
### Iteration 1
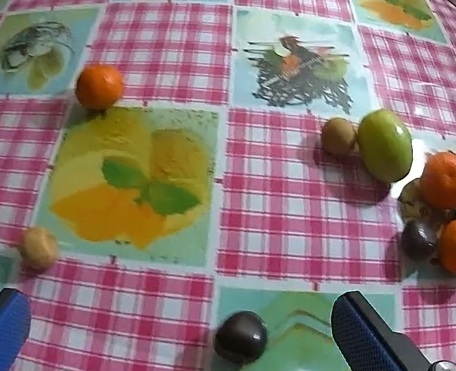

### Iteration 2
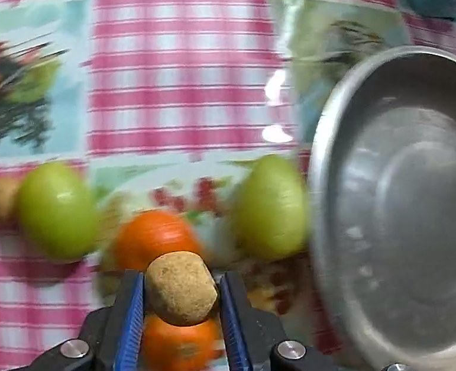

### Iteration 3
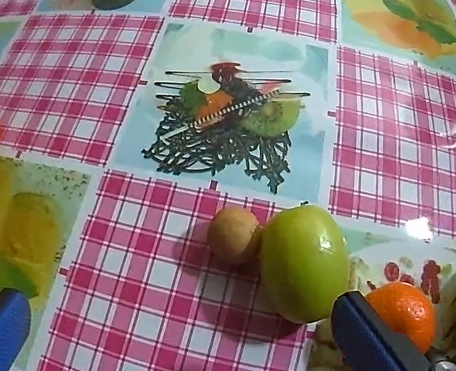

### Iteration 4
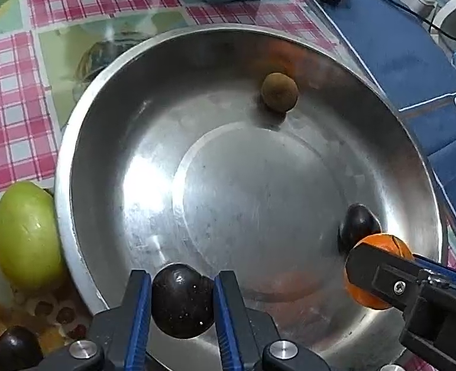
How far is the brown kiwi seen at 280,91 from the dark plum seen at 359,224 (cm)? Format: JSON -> {"value_cm": 9.9}
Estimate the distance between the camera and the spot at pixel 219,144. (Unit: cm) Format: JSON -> {"value_cm": 22.3}
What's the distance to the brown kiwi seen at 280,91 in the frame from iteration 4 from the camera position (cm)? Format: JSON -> {"value_cm": 23.5}
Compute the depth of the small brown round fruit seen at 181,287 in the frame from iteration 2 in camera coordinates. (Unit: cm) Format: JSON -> {"value_cm": 10.6}
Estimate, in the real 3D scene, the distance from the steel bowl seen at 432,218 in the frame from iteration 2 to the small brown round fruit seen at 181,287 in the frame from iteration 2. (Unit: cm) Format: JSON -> {"value_cm": 19.8}
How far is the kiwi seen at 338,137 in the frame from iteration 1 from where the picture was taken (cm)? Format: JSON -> {"value_cm": 23.6}
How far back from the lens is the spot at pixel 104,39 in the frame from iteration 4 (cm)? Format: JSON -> {"value_cm": 23.3}
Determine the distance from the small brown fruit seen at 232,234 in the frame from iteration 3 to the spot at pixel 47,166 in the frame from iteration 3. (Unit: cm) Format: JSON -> {"value_cm": 11.8}
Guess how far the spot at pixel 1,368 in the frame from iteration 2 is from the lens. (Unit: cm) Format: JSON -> {"value_cm": 15.8}
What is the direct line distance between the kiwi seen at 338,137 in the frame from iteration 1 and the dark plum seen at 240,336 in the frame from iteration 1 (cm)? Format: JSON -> {"value_cm": 14.3}
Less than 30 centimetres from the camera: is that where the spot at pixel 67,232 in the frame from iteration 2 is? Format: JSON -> {"value": true}
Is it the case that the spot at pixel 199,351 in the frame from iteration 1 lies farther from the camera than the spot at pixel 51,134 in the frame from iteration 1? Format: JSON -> {"value": false}
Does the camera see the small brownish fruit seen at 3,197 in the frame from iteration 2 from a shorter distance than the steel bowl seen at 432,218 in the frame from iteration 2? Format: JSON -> {"value": true}
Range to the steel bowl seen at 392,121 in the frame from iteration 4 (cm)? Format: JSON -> {"value_cm": 24.1}
